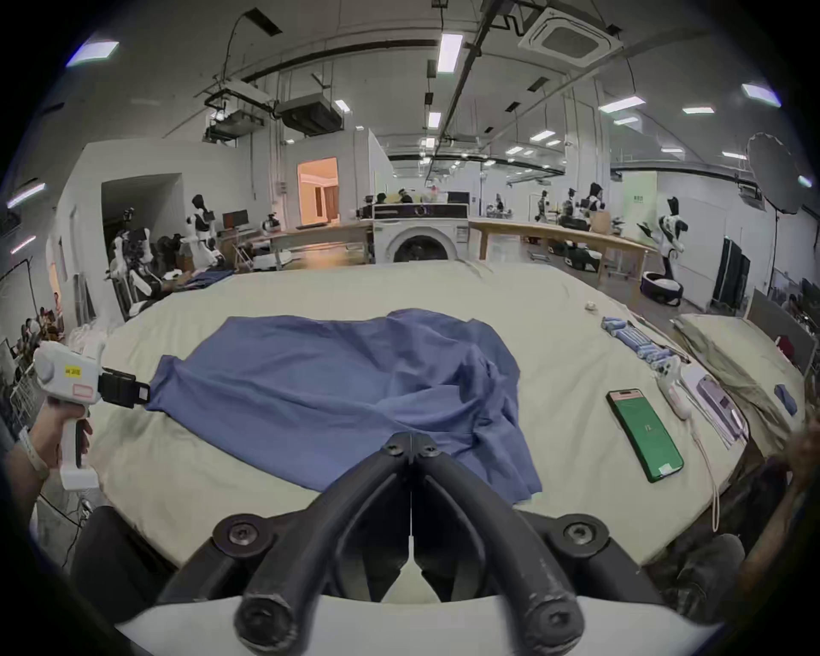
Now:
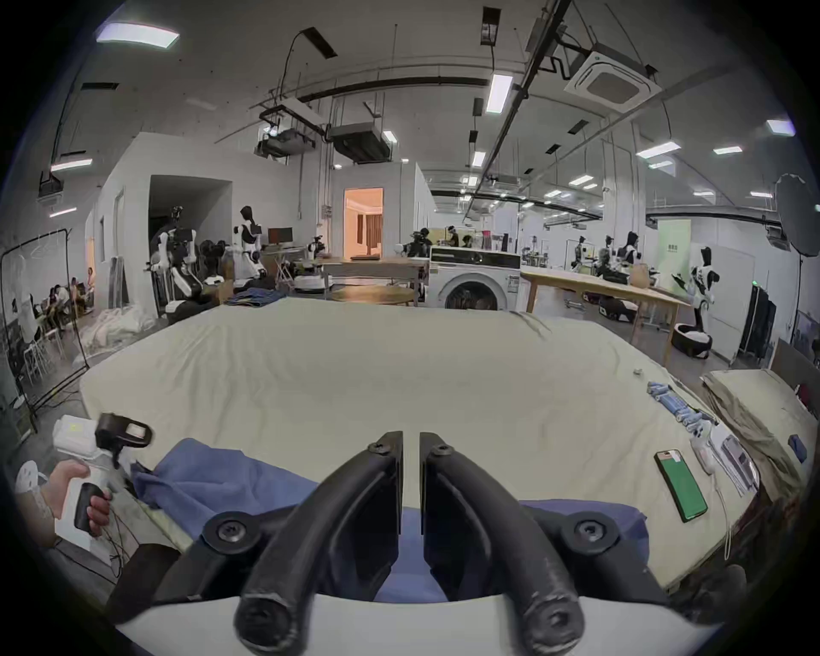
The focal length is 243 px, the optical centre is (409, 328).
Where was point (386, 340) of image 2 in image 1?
[315, 297]
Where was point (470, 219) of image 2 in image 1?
[431, 181]
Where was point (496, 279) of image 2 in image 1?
[444, 230]
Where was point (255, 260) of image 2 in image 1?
[211, 247]
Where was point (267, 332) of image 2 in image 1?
[207, 308]
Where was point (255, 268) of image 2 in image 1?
[212, 256]
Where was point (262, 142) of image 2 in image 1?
[210, 129]
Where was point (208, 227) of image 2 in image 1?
[162, 223]
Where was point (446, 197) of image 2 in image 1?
[404, 162]
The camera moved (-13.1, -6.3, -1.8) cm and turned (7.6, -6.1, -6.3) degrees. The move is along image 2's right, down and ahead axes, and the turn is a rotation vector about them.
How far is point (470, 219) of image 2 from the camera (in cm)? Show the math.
Same point in image 1: (431, 181)
Lens distortion: too large to triangulate
Estimated depth ≈ 729.6 cm
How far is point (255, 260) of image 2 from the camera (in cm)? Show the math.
Same point in image 1: (211, 247)
Lens distortion: too large to triangulate
Estimated depth ≈ 336.9 cm
